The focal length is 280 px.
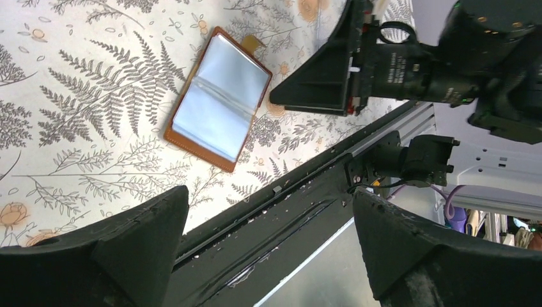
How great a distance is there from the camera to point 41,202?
249 millimetres

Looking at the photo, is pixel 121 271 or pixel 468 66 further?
pixel 468 66

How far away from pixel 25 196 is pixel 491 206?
0.916m

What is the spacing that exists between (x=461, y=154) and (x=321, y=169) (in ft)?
0.737

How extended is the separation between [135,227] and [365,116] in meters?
0.535

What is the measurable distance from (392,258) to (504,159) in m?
0.433

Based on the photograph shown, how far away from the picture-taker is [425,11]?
65.3 centimetres

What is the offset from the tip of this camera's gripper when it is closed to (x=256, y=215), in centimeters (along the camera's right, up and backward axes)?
(-2.1, -6.8, -25.1)

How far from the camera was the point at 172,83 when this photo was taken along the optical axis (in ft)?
1.039

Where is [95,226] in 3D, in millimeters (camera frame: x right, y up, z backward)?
(-58, -23, -89)

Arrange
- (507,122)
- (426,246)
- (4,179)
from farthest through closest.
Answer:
(507,122) > (4,179) > (426,246)

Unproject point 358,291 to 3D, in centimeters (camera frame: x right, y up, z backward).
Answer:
(17.8, -27.9, -56.4)

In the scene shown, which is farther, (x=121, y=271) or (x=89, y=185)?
(x=89, y=185)

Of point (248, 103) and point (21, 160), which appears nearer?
point (21, 160)

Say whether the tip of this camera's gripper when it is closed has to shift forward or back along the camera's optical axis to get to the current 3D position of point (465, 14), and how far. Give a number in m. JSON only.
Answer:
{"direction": "forward", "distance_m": 0.055}

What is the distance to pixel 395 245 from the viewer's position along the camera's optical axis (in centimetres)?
9.5

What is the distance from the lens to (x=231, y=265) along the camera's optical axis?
14.79 inches

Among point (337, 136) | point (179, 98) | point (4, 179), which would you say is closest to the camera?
point (4, 179)

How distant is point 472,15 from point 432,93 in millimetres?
86

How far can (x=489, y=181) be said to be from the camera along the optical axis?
16.38 inches

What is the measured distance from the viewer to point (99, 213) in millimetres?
278

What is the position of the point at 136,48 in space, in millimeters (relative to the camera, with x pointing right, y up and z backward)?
(-145, 116, -292)

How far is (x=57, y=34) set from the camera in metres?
0.251

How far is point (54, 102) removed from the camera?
0.251 m

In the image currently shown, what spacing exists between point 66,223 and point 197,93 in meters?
0.190

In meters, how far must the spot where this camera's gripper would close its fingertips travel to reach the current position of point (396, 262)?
0.073

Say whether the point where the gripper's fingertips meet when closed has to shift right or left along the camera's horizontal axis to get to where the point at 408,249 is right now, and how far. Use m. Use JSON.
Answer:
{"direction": "right", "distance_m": 0.045}
